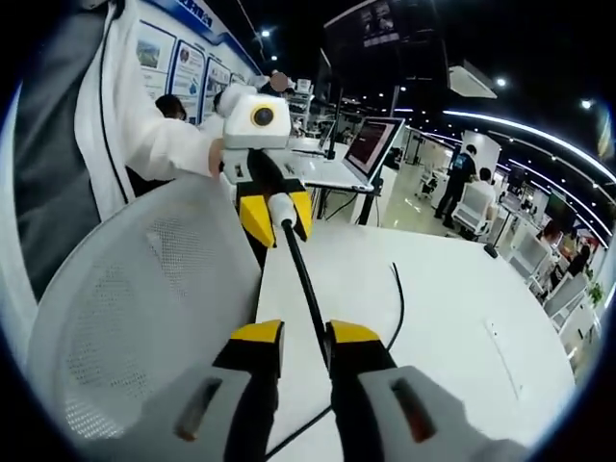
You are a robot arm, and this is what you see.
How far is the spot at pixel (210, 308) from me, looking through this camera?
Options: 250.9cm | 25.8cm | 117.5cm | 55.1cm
25.8cm
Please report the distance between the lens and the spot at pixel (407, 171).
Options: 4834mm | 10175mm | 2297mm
4834mm
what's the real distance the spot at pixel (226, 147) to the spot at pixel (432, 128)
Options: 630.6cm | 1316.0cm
630.6cm
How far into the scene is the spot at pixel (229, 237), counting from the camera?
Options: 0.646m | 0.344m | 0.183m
0.344m
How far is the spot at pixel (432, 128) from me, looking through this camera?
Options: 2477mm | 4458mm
4458mm
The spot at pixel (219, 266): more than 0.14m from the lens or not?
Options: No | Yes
Yes
